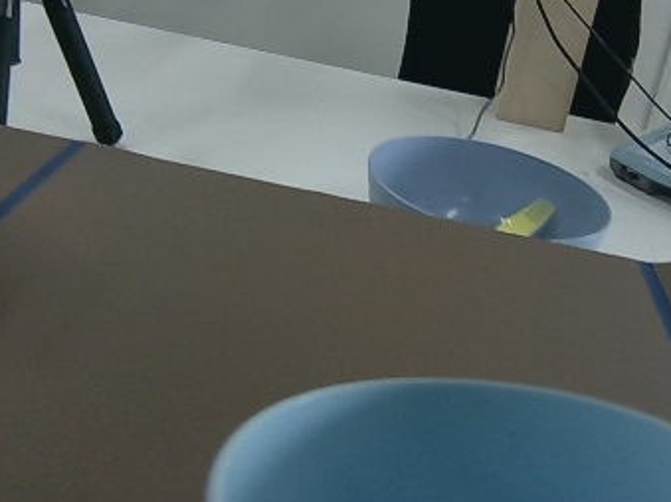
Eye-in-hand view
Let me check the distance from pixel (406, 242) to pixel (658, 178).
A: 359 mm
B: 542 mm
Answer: B
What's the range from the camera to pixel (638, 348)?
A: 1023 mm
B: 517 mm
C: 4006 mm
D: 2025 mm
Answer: B
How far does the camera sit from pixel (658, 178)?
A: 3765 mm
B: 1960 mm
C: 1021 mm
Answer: C
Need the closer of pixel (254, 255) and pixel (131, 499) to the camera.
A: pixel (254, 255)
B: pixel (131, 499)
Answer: B
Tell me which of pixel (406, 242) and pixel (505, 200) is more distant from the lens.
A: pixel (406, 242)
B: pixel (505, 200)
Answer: B
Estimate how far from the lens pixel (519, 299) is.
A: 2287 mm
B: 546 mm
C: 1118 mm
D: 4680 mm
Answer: B
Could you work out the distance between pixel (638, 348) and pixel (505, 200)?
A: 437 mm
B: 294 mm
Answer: B
